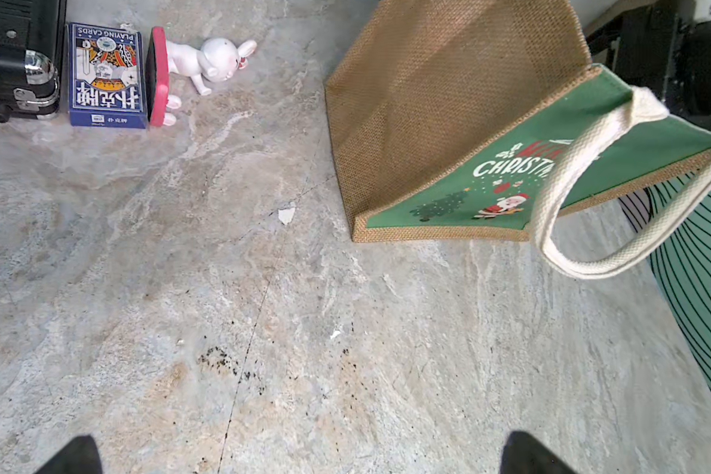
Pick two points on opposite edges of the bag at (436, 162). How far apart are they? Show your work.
Actual size ≈ 23.4 cm
Endpoints: (352, 236), (582, 35)
Size in pixels = sqrt((582 - 352)^2 + (236 - 35)^2) = 305 px
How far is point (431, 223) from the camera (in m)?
0.430
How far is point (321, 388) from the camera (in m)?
0.334
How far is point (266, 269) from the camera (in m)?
0.355
